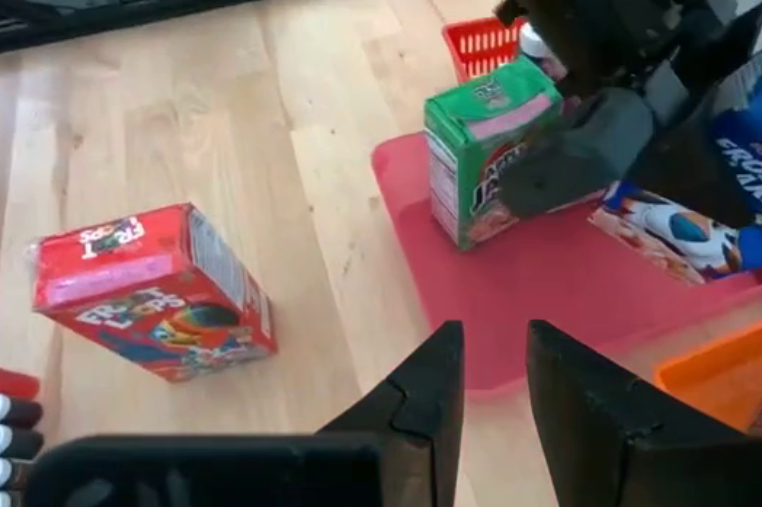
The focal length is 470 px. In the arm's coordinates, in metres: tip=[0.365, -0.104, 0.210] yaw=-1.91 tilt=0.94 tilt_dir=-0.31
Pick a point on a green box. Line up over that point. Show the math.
Green box: at (489, 116)
Spot straight below the gripper: (475, 479)
Offset right in the picture ≈ 0.009 m
Offset up in the picture ≈ 0.169 m
Picture right, in the arm's axes = (cos(yaw), sin(yaw)) = (cos(-1.91), sin(-1.91)) = (-0.333, -0.943)
Picture up, in the arm's axes = (-sin(yaw), cos(yaw)) = (0.943, -0.333)
Move = offset right × picture right + offset up × picture up = 0.009 × (-0.333, -0.943) + 0.169 × (0.943, -0.333) = (0.156, -0.065) m
New position = tip + move = (0.365, -0.104) + (0.156, -0.065) = (0.521, -0.169) m
Length of the move = √(0.156² + (-0.065)²) = 0.169 m
Already lined up (within 0.02 m)? 0.169 ≥ 0.02, so no
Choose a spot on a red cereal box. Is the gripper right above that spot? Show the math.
Red cereal box: at (146, 285)
Spot straight below the gripper: (475, 479)
Offset right in the picture ≈ -0.153 m
Offset up in the picture ≈ 0.063 m
Picture right, in the arm's axes = (cos(yaw), sin(yaw)) = (cos(-1.91), sin(-1.91)) = (-0.333, -0.943)
Picture up, in the arm's axes = (-sin(yaw), cos(yaw)) = (0.943, -0.333)
Move = offset right × picture right + offset up × picture up = -0.153 × (-0.333, -0.943) + 0.063 × (0.943, -0.333) = (0.110, 0.123) m
New position = tip + move = (0.365, -0.104) + (0.110, 0.123) = (0.475, 0.019) m
Length of the move = √(0.110² + 0.123²) = 0.165 m
Lined up (within 0.02 m)? 0.165 ≥ 0.02, so no
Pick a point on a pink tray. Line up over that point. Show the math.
Pink tray: at (553, 272)
Spot straight below the gripper: (475, 479)
Offset right in the picture ≈ 0.061 m
Offset up in the picture ≈ 0.140 m
Picture right, in the arm's axes = (cos(yaw), sin(yaw)) = (cos(-1.91), sin(-1.91)) = (-0.333, -0.943)
Picture up, in the arm's axes = (-sin(yaw), cos(yaw)) = (0.943, -0.333)
Move = offset right × picture right + offset up × picture up = 0.061 × (-0.333, -0.943) + 0.140 × (0.943, -0.333) = (0.112, -0.104) m
New position = tip + move = (0.365, -0.104) + (0.112, -0.104) = (0.477, -0.208) m
Length of the move = √(0.112² + (-0.104)²) = 0.153 m
Already lined up (within 0.02 m)? 0.153 ≥ 0.02, so no
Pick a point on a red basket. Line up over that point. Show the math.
Red basket: at (482, 42)
Spot straight below the gripper: (475, 479)
Offset right in the picture ≈ 0.013 m
Offset up in the picture ≈ 0.347 m
Picture right, in the arm's axes = (cos(yaw), sin(yaw)) = (cos(-1.91), sin(-1.91)) = (-0.333, -0.943)
Picture up, in the arm's axes = (-sin(yaw), cos(yaw)) = (0.943, -0.333)
Move = offset right × picture right + offset up × picture up = 0.013 × (-0.333, -0.943) + 0.347 × (0.943, -0.333) = (0.323, -0.128) m
New position = tip + move = (0.365, -0.104) + (0.323, -0.128) = (0.688, -0.232) m
Length of the move = √(0.323² + (-0.128)²) = 0.347 m
Already lined up (within 0.02 m)? 0.347 ≥ 0.02, so no
